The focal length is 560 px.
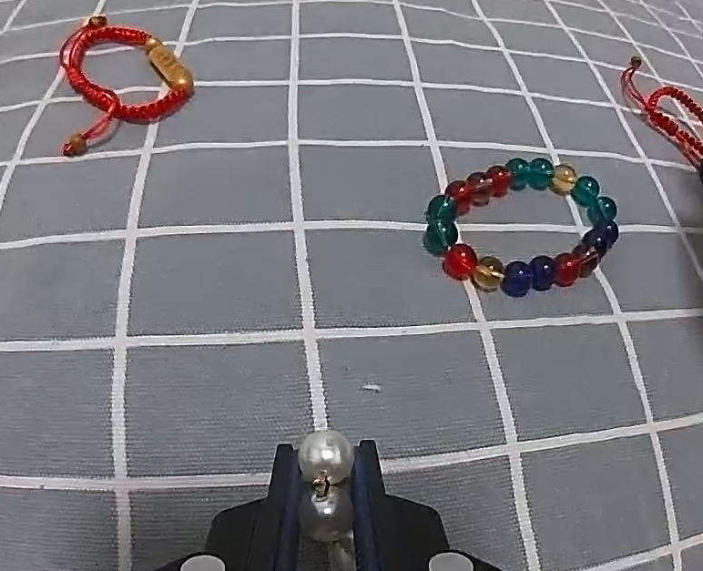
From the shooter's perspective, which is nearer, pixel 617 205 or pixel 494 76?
pixel 617 205

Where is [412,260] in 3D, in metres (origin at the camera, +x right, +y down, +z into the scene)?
(0.019, -0.008, 0.168)

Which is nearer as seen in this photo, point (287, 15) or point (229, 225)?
point (229, 225)

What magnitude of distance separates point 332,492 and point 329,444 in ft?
0.034

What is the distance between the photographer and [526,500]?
0.435 feet

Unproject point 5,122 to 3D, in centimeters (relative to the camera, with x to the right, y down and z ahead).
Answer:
(-13.3, -6.7, 18.3)

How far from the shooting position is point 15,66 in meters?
0.204

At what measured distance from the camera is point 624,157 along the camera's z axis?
215mm

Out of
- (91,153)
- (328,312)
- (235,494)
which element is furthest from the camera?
(91,153)

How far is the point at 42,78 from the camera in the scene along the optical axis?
20.0 centimetres

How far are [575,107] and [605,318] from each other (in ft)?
0.366

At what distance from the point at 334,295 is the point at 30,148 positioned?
4.90 inches

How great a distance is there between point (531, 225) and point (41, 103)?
19.1cm

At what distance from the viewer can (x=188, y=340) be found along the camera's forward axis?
142 millimetres

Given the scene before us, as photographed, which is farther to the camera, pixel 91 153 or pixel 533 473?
pixel 91 153

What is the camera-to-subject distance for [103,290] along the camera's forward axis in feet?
0.481

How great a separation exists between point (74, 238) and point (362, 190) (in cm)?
9.2

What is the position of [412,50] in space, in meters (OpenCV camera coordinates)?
(0.028, -0.106, 0.235)

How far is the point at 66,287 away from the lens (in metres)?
0.145

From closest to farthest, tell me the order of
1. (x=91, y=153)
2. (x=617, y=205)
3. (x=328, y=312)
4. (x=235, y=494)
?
1. (x=235, y=494)
2. (x=328, y=312)
3. (x=91, y=153)
4. (x=617, y=205)

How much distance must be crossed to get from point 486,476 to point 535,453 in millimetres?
16

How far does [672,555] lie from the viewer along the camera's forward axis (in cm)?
12.9

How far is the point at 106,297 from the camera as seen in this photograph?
14.5 centimetres
